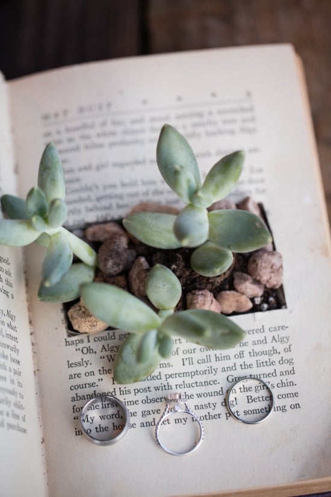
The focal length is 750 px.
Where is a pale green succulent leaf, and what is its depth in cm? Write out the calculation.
Location: (204, 328)
Edges: (165, 320), (244, 336)
Apparent span = √((244 - 165)² + (336 - 320)²) = 81 px
Real span ≈ 3.1 cm
Depth = focal length × real span / apparent span = 750 × 3.1 / 81 = 28.7 cm
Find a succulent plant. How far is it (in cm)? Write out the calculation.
Location: (154, 323)
Edges: (87, 308), (242, 337)
Apparent span = √((242 - 87)² + (337 - 308)²) = 158 px
Real span ≈ 6.0 cm
Depth = focal length × real span / apparent span = 750 × 6.0 / 158 = 28.5 cm
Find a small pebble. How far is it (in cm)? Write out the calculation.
Location: (113, 255)
Edges: (106, 274), (120, 234)
Apparent span = √((120 - 106)² + (274 - 234)²) = 42 px
Real span ≈ 1.8 cm
Depth = focal length × real span / apparent span = 750 × 1.8 / 42 = 32.1 cm
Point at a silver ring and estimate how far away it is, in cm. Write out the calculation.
Location: (175, 411)
Edges: (173, 393), (184, 455)
Apparent span = √((184 - 173)² + (455 - 393)²) = 63 px
Real span ≈ 2.6 cm
Depth = focal length × real span / apparent span = 750 × 2.6 / 63 = 31.0 cm
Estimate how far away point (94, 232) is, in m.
0.347
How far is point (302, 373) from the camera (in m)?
0.324
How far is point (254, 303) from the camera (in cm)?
33.5
